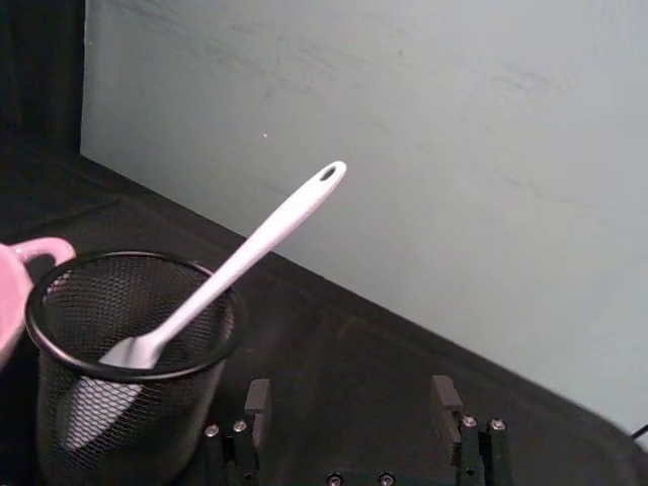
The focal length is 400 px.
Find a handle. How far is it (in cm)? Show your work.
Pixel: (316, 189)
Opposite edges: (151, 342), (344, 165)
Span in the image = √((344 - 151)² + (342 - 165)²) = 262 px
True span ≈ 13.6 cm
Depth = focal length × true span / span in the image = 400 × 13.6 / 262 = 20.8 cm
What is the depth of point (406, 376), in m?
0.357
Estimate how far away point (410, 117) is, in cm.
64.7
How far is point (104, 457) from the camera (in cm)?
17.5
